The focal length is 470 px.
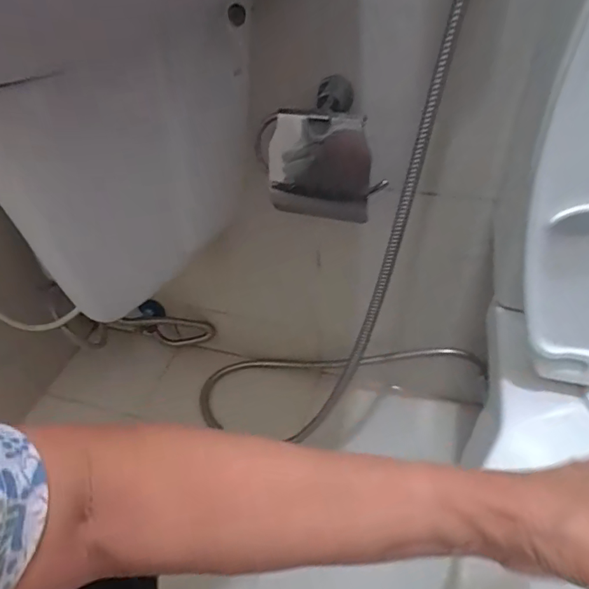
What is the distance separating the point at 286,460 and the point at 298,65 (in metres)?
0.463

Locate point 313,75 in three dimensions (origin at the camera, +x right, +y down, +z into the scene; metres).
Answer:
(0.024, -0.267, 0.575)

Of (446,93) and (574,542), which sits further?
(446,93)

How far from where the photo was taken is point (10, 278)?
2.306ft

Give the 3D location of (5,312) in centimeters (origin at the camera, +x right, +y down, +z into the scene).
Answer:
(-44.2, 2.8, 72.0)

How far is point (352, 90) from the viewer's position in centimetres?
51.2

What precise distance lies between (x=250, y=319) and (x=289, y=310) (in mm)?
81

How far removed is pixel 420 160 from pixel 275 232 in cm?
25.7

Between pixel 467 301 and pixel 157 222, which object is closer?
pixel 157 222

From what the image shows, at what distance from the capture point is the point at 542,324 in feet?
1.164

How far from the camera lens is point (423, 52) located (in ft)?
1.643

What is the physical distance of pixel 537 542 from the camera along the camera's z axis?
199 millimetres

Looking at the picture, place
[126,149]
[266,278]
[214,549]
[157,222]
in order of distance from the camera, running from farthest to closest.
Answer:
[266,278], [157,222], [126,149], [214,549]

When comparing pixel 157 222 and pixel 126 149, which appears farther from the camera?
pixel 157 222

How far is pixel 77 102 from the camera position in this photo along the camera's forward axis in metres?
0.334

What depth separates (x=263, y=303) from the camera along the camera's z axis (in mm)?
844

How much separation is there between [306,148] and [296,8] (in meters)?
0.130

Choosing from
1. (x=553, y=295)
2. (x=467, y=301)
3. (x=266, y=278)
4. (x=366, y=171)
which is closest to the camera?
(x=553, y=295)

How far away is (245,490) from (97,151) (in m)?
0.328

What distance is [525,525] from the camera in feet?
0.665

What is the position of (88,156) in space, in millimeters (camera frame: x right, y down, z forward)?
(-189, -126, 432)

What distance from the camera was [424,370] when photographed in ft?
2.752

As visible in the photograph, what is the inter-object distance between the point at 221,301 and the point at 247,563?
2.041 ft
